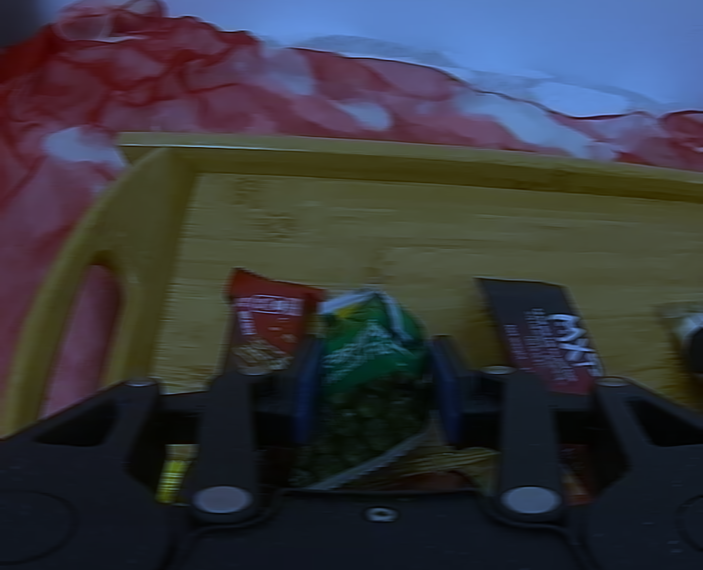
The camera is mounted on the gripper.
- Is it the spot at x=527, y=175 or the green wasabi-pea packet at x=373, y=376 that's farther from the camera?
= spot at x=527, y=175
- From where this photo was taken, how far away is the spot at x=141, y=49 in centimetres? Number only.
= 37.5
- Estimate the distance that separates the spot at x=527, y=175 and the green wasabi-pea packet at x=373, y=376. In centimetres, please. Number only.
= 17.4
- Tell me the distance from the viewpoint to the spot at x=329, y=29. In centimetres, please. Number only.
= 44.7
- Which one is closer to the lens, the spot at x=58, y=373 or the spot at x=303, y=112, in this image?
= spot at x=58, y=373
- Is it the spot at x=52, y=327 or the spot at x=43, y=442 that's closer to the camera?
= spot at x=43, y=442
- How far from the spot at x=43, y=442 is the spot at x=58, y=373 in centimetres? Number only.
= 12.0
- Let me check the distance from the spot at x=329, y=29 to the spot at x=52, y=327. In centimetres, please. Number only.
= 39.5
